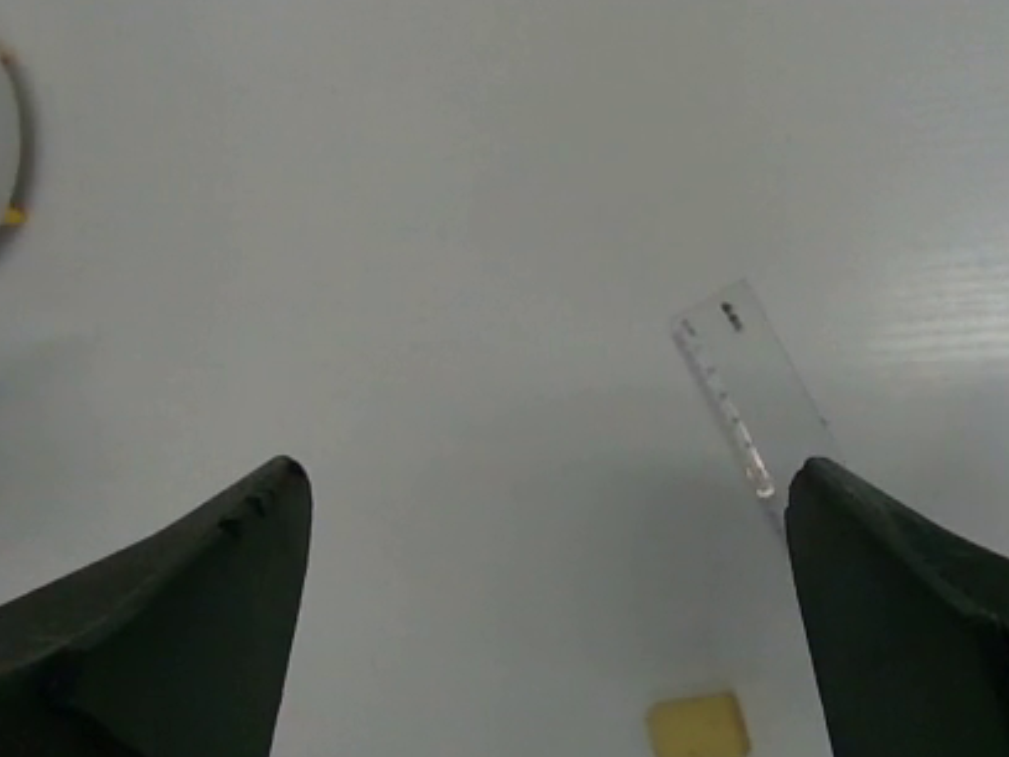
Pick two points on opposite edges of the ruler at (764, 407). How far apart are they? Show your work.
Physical span ≈ 3.4 cm
Edge pixels: (722, 429), (806, 387)
Apparent span = √((806 − 722)² + (429 − 387)²) = 94 px
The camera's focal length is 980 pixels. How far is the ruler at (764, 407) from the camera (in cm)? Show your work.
Distance = focal length × physical span / apparent span = 980 × 3.4 / 94 = 35.4 cm
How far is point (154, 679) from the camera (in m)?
0.09
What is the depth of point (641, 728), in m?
0.36
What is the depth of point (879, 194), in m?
0.34
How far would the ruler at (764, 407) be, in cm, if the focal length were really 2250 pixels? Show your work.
Distance = focal length × physical span / apparent span = 2250 × 3.4 / 94 = 81.4 cm
